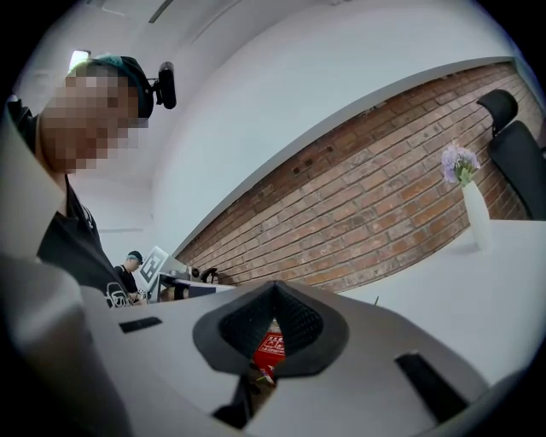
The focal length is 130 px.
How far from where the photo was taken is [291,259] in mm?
656

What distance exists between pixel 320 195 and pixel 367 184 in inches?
8.41

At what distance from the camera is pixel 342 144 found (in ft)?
1.705

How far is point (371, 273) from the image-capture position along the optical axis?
17.78 inches

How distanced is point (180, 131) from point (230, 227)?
60.99 inches

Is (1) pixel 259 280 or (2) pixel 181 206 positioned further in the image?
(2) pixel 181 206

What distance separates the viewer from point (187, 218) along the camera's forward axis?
39.55 inches

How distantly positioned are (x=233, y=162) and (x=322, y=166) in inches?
18.98

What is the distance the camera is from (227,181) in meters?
0.711

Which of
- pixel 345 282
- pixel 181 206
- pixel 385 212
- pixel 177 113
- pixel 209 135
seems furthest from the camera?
pixel 177 113

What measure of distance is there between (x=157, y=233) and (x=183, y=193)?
1.381 meters

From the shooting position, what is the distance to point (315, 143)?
0.587 metres

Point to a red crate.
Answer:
(271, 348)

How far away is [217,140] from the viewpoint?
0.779 metres

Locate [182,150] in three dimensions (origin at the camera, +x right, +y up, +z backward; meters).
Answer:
(-0.992, 0.728, -1.135)

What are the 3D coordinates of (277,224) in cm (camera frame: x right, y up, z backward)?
(1.8, -3.5, -70.0)

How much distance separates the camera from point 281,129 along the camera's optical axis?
0.527 meters

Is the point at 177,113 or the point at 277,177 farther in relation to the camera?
the point at 177,113
